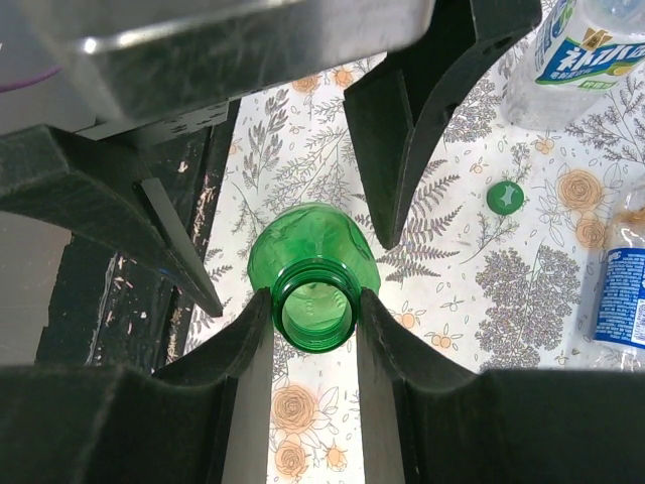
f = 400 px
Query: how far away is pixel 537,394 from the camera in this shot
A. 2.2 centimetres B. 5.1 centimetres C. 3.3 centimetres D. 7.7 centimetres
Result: C
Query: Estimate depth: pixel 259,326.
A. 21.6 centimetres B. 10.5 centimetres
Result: B
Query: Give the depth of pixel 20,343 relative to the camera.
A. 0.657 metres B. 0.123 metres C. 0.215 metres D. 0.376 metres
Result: D
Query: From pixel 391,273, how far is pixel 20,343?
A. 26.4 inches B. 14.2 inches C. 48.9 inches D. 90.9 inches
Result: B
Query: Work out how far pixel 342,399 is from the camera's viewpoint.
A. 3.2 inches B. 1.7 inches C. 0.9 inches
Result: B
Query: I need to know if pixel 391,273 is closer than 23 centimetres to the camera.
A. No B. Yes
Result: A
